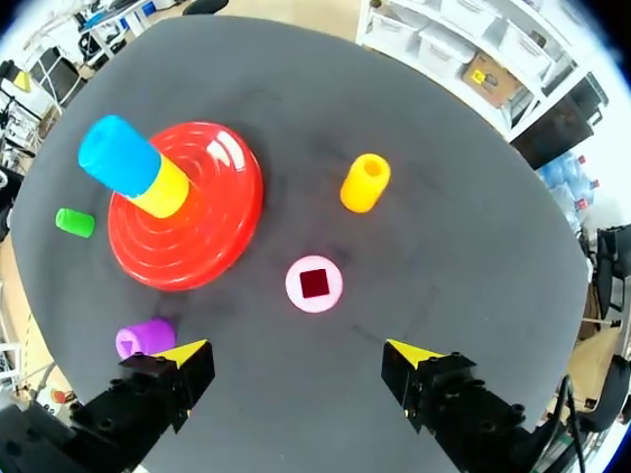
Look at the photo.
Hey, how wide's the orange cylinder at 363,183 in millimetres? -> 30 millimetres
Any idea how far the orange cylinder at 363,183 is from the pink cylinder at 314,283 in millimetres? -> 79 millimetres
